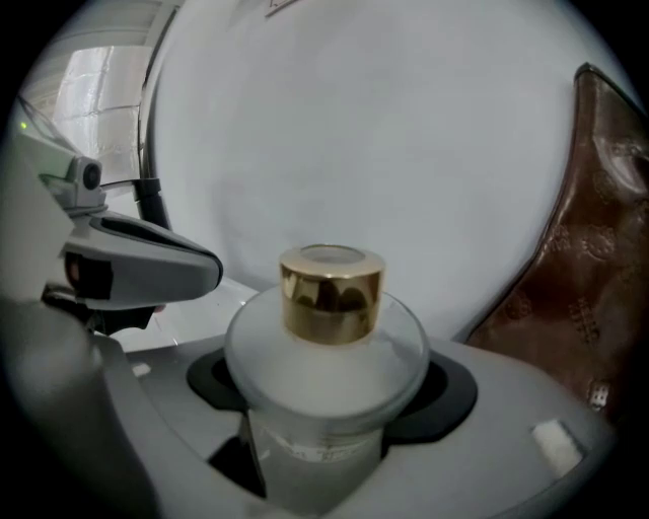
**Can you tell how far the point at 279,154 is from the camera (millimeters)?**
~121mm

**Can you tell how far the point at 258,286 is from the camera (millimeters)?**
~207mm

**Can you tell how far the point at 203,208 is from the camera (millimeters)?**
~220mm

**Can you tell how far the point at 444,297 is from the camera (millimeters)?**
~100mm

**Can you tell how far the point at 460,282 is from the camera (millimeters)?**
~91mm

**Can you tell how far the point at 407,143 is from the camera (millimeters)?**
~77mm

**Estimate the camera's range to the point at 344,114. Give it in millimeters.**
~85mm

**Now find how far the point at 279,154 is from the point at 407,143. Give it in millimeters.**
~105mm

